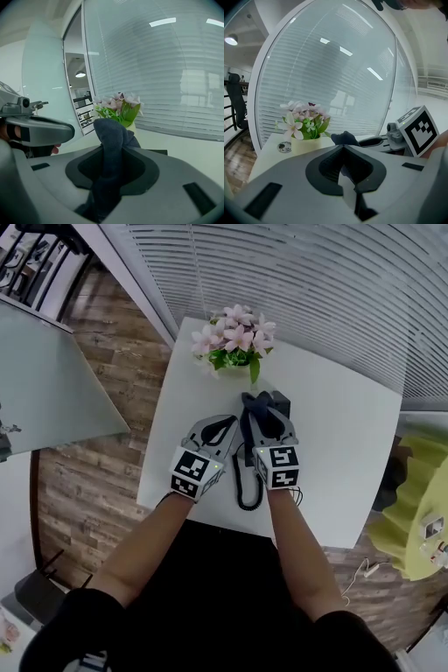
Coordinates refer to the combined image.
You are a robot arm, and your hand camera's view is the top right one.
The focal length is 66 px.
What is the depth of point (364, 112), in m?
0.527
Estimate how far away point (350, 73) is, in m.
0.385
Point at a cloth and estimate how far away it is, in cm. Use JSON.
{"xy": [345, 137], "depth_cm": 13.5}
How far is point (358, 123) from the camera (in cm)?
53.0
